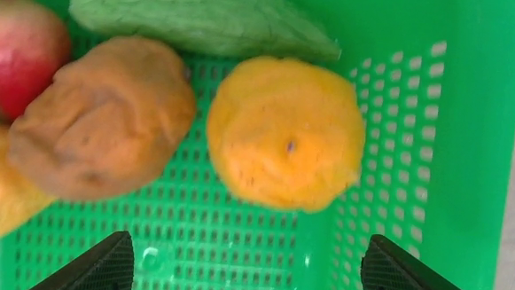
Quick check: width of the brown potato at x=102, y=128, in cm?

8.3 centimetres

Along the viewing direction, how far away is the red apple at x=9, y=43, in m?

0.150 metres

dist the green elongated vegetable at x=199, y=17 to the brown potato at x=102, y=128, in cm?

6.7 centimetres

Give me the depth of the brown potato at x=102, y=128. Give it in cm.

14.1 centimetres

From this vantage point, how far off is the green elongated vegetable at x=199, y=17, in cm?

16.2 centimetres

